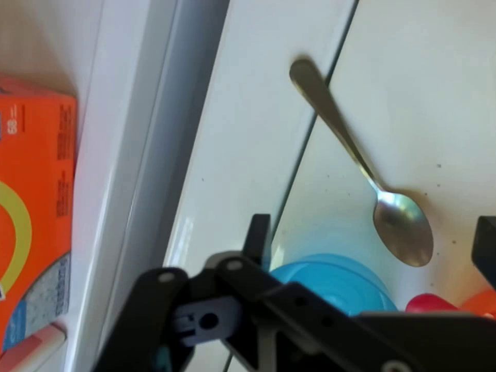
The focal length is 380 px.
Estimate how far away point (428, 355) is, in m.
0.08
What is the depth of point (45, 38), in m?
0.32
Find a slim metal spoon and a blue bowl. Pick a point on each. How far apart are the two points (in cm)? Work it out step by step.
Slim metal spoon: pixel (392, 206), depth ~ 27.0 cm
Blue bowl: pixel (343, 281), depth ~ 25.3 cm
Offset across the image ~ 6.1 cm
Depth offset = 27.0 - 25.3 = 1.7 cm
Total distance = sqrt(offset across the image**2 + depth offset**2) = sqrt(6.1**2 + 1.7**2) = 6.3 cm
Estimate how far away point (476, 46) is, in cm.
23.5
